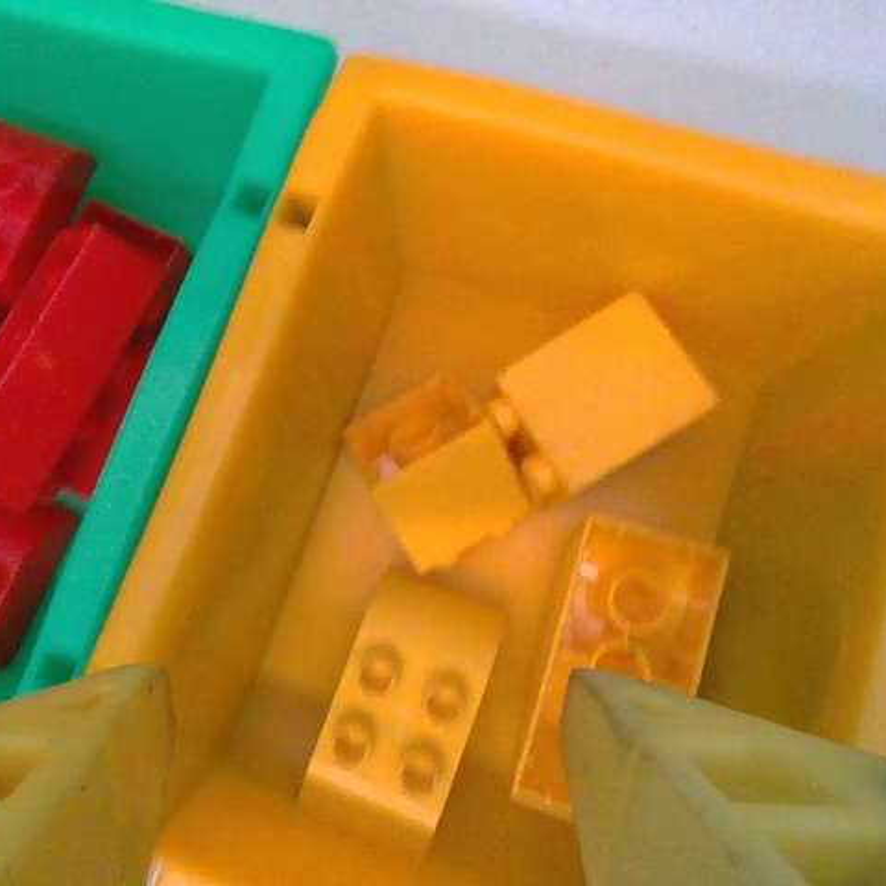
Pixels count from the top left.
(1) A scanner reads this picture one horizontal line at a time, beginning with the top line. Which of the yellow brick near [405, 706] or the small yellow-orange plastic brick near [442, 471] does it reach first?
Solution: the small yellow-orange plastic brick
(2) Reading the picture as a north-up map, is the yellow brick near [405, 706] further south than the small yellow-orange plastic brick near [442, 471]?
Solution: yes
